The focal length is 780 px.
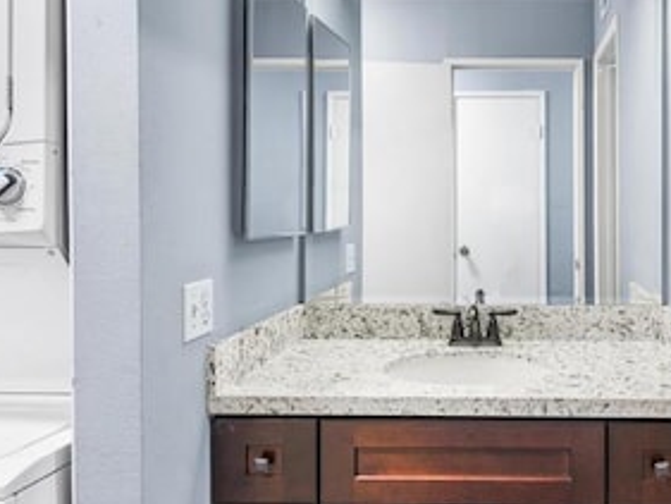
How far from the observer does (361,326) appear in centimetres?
240

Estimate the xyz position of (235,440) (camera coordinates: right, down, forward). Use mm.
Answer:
(-202, 406, 1822)

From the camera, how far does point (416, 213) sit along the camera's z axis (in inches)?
94.9

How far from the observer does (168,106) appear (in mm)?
1590

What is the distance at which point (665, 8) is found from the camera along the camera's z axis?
2.03 metres

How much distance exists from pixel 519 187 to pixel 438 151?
0.27m

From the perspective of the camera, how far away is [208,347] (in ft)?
5.94

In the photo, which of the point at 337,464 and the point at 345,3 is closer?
the point at 337,464

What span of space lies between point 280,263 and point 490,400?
806 millimetres

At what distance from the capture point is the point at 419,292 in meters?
2.39

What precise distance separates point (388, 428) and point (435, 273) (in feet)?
2.42

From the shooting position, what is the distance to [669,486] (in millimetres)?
1606

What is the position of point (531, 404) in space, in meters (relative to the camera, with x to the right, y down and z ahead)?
(0.42, 0.33, 1.65)

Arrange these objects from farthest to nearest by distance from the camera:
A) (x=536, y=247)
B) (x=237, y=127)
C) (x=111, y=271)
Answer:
(x=536, y=247), (x=237, y=127), (x=111, y=271)

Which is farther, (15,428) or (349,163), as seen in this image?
(349,163)

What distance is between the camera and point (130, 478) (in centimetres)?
155

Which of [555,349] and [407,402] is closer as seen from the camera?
[407,402]

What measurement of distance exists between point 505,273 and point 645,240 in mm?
434

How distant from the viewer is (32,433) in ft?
5.51

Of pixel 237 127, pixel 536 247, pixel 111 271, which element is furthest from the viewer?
pixel 536 247

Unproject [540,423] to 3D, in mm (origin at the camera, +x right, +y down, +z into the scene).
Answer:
(446, 373, 1672)

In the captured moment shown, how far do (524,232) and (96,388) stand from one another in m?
1.28

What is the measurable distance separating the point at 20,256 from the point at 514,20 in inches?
58.5
